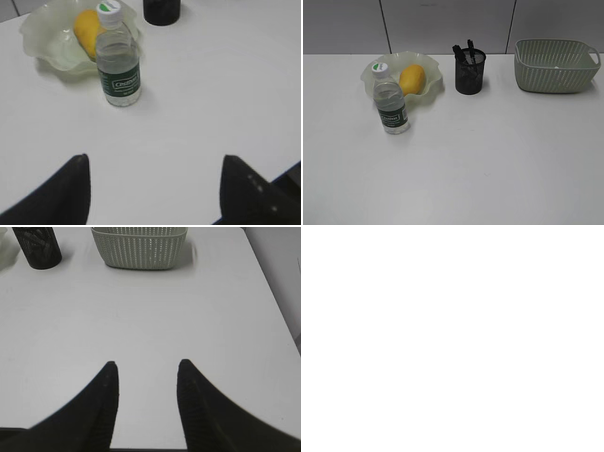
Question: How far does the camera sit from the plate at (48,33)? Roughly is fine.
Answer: about 0.59 metres

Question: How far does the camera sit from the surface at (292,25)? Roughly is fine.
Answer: about 0.62 metres

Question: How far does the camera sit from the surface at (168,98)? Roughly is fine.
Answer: about 0.50 metres

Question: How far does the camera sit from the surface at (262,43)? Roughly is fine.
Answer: about 0.59 metres

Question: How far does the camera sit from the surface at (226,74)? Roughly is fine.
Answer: about 0.54 metres

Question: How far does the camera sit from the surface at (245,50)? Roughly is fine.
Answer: about 0.57 metres

